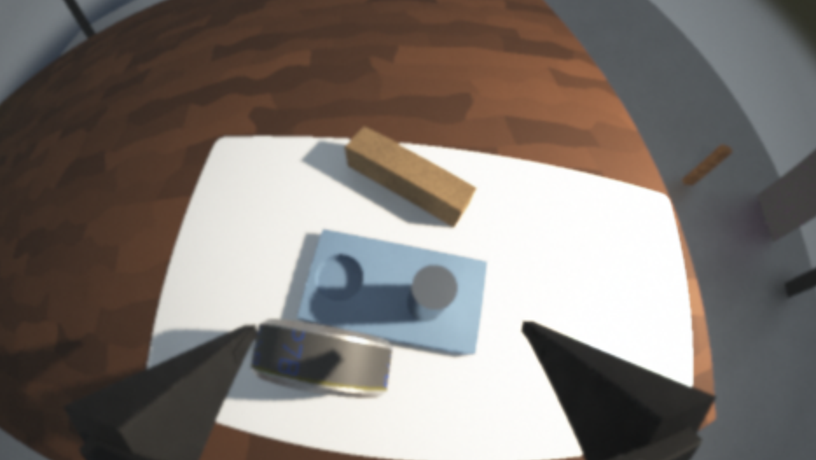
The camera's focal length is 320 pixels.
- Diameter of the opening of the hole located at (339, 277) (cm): 3.7
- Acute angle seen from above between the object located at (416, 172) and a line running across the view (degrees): 33
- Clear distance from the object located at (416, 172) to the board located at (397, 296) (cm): 2.6
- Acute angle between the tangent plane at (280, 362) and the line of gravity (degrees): 72
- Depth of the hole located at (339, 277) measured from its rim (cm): 1.0
